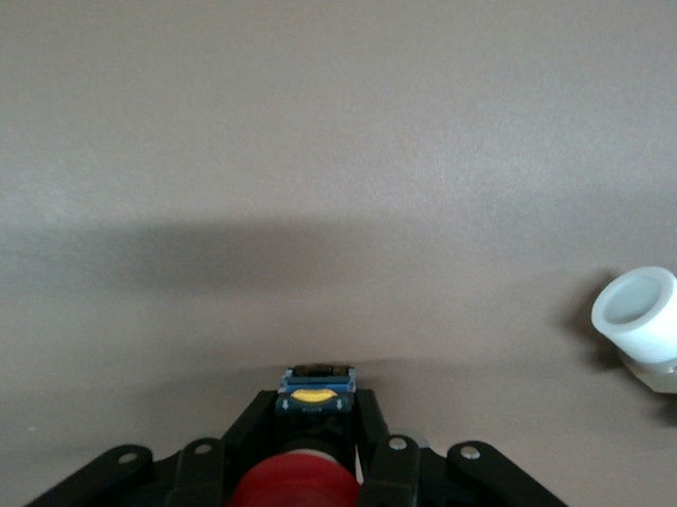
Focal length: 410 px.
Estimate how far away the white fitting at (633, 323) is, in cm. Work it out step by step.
True span ≈ 4.2 cm
Edges: (633, 269), (633, 374)
Span in the image = 374 - 269 = 105 px
Distance = focal length × true span / span in the image = 410 × 4.2 / 105 = 16.4 cm
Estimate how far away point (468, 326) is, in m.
0.181
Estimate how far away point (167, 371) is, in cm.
18.1
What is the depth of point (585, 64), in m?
0.170
